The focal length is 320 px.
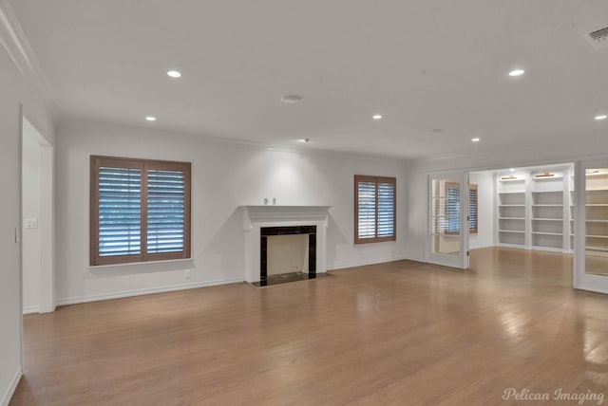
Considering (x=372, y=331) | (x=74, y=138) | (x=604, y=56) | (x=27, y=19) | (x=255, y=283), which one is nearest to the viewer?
(x=27, y=19)

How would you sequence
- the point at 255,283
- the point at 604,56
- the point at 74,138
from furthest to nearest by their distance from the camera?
the point at 255,283 → the point at 74,138 → the point at 604,56

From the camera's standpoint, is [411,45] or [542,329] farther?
[542,329]

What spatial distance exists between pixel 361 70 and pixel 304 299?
10.7 ft

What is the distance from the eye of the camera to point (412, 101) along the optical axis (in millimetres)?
3596

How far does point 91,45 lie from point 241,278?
4275 mm

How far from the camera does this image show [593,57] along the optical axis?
98.0 inches

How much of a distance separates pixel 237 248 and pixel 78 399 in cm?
354

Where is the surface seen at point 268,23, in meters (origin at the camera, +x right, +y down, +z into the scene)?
(-0.23, -1.15, 2.06)

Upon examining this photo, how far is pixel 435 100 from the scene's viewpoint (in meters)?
3.53

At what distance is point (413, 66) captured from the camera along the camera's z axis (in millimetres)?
2689

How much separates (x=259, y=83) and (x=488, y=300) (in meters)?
4.31

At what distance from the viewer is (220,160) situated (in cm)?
561

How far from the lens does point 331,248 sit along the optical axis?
6.94 meters

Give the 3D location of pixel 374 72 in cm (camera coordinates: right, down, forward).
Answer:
(62, -114, 281)

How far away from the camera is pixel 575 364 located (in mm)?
2756

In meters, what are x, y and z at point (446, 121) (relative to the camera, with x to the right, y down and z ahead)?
(1.97, -1.12, 4.44)

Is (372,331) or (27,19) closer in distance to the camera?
(27,19)

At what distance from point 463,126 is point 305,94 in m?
2.65

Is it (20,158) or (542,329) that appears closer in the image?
(20,158)

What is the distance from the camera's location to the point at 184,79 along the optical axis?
2.98m

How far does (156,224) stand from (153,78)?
267cm

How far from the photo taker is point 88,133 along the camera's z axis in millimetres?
4566
